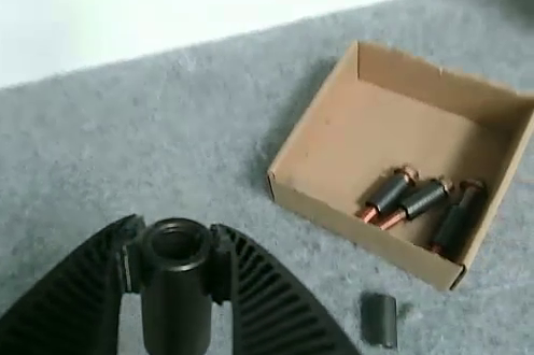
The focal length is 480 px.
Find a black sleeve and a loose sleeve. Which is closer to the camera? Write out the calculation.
Black sleeve: pixel (173, 304), depth ≈ 11.3 cm
Loose sleeve: pixel (378, 320), depth ≈ 34.1 cm
Depths: 11.3 < 34.1
Closer: black sleeve
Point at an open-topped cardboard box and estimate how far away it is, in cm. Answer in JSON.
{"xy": [340, 218], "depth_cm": 36.6}
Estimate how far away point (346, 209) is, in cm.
40.0
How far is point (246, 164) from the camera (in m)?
0.45
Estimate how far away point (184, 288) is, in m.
0.11
